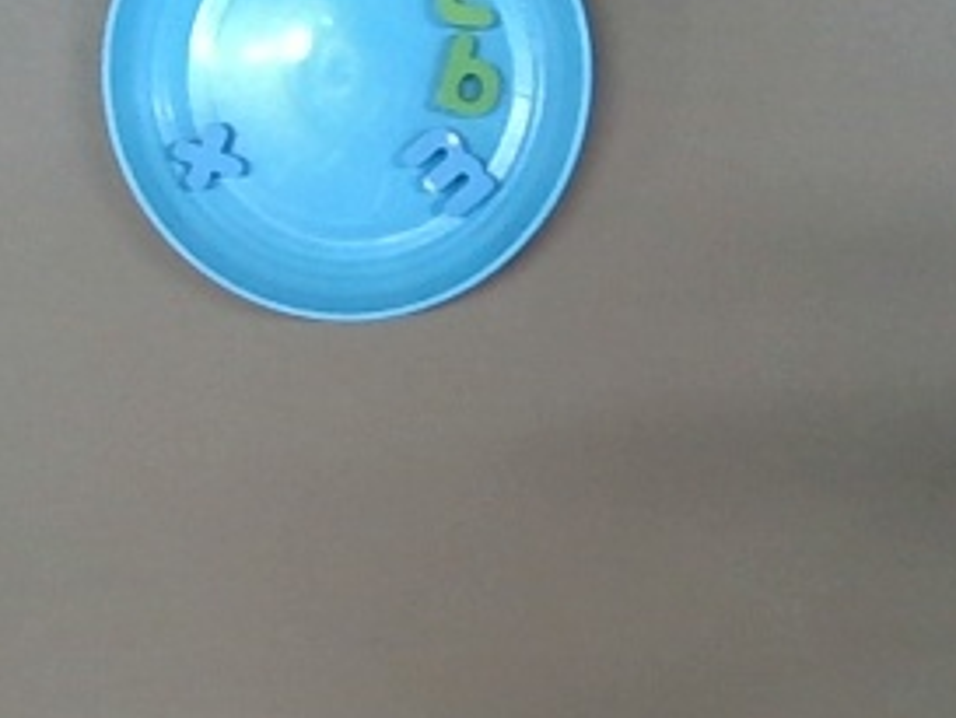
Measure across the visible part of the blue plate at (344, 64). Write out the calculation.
Actual size ≈ 19.8 cm
Opposite edges: (106, 71), (590, 71)
Size in the image = 590 - 106 = 484 px
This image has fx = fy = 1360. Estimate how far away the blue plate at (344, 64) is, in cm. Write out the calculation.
Distance = focal length * actual size / size in the image = 1360 * 19.8 / 484 = 55.6 cm
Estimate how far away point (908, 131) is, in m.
0.57
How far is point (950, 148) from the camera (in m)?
0.57
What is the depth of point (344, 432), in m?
0.60
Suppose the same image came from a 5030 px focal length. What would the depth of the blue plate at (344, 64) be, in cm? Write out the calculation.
Distance = focal length * actual size / size in the image = 5030 * 19.8 / 484 = 205.8 cm
